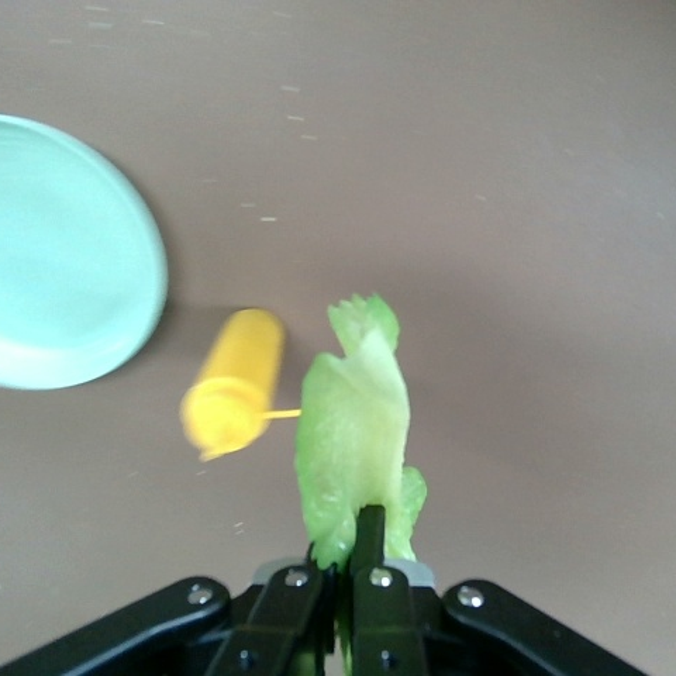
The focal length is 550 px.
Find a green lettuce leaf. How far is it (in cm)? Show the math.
Location: (355, 441)
Edge pixels: (295, 438), (409, 425)
Apparent size = √((409 - 295)² + (438 - 425)²) = 115 px
Physical size ≈ 3.6 cm
Distance from the camera = focal length · physical size / apparent size = 550 · 3.6 / 115 = 17.2 cm
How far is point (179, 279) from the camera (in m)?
0.431
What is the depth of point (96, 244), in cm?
40.7
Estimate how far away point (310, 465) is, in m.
0.153
